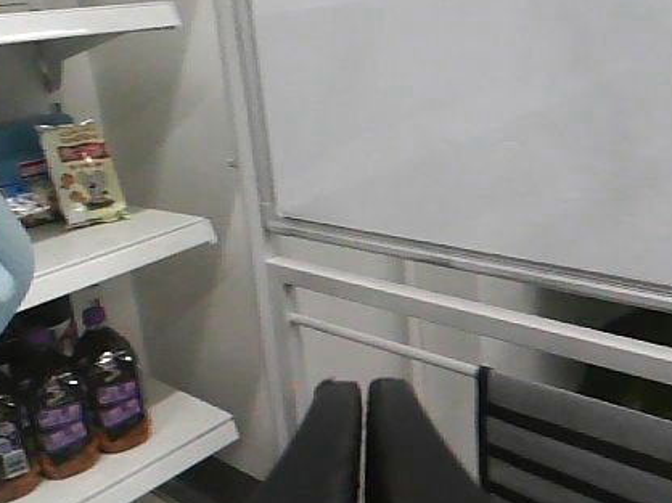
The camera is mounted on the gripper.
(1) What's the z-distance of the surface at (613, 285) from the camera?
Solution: about 0.580 metres
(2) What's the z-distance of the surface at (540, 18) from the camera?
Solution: about 0.550 metres
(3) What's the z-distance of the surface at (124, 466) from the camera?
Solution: about 1.226 metres
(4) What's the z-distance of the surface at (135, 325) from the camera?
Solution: about 1.563 metres
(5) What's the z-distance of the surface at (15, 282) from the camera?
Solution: about 0.266 metres
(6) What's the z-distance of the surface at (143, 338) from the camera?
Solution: about 1.579 metres
